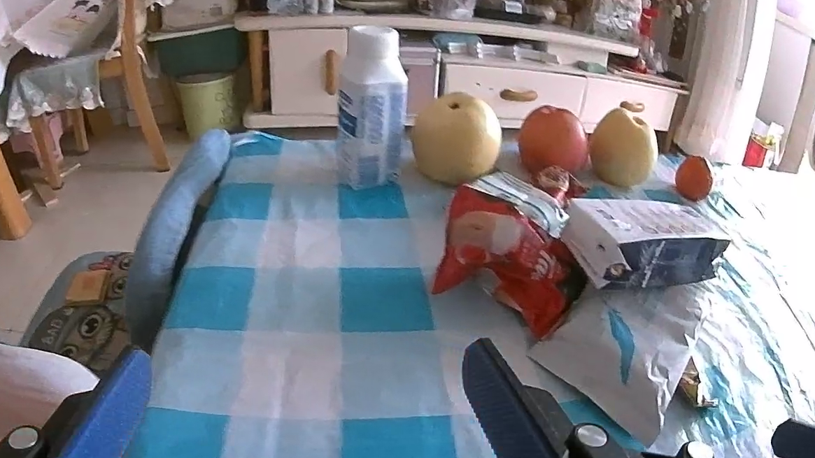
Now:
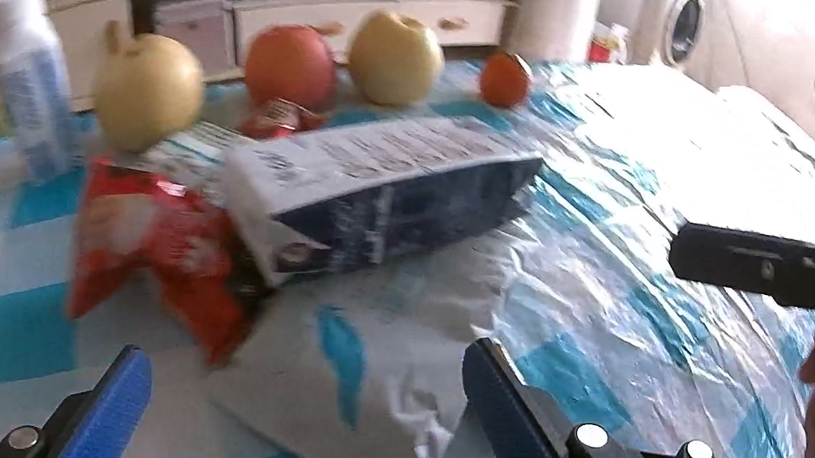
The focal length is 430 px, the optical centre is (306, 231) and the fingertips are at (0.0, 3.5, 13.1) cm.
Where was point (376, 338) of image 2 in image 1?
[639, 332]
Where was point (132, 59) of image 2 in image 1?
[454, 109]
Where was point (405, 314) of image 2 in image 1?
[653, 322]
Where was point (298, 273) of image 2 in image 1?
[612, 282]
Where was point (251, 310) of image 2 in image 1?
[568, 305]
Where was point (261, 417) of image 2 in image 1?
[570, 373]
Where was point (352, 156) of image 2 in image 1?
[637, 218]
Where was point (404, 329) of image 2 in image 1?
[653, 330]
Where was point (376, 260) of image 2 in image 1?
[643, 285]
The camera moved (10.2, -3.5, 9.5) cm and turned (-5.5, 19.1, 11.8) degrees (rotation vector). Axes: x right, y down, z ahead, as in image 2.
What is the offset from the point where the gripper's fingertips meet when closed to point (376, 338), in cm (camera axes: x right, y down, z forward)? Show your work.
Same point in image 1: (639, 332)
Lens distortion: significant, but it mostly cancels in the depth
With the camera's turn undone = (639, 332) rotated by (5.5, -19.1, -11.8) degrees = (457, 232)
Disparity in y = 232 - 338 = -106 px
Pixels from centre = 232 - 231 = 1 px
Depth = (focal length × move down - pixels from centre × move ahead) / disparity = (430 × (-3.5) - 1 × 9.5) / (-106) = (-1505 - 9.5) / (-106) = -1514.5 / (-106) = 14.3 cm
Right of the camera = (x - centre x) × depth / focal length = (376 - 306) × 14.3 / 430 = 2.3 cm
Down from the camera = (y - centre y) × depth / focal length = (338 - 231) × 14.3 / 430 = 3.6 cm
From the fingertips = (right, down, depth) - fingertips = (2.3, 3.6, 14.3) - (0.0, 3.5, 13.1) = (2.3, 0.1, 1.2) cm
Between the fingers? maybe
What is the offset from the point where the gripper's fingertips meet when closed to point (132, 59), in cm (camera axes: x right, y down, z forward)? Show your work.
Same point in image 1: (454, 109)
Lens distortion: too large to triangulate
Depth ≈ 25.3 cm
Right of the camera ≈ -11.6 cm
Down from the camera ≈ -11.5 cm
From the fingertips = (right, down, depth) - fingertips = (-11.6, -11.5, 25.3) - (0.0, 3.5, 13.1) = (-11.6, -15.0, 12.2) cm
Between the fingers? no
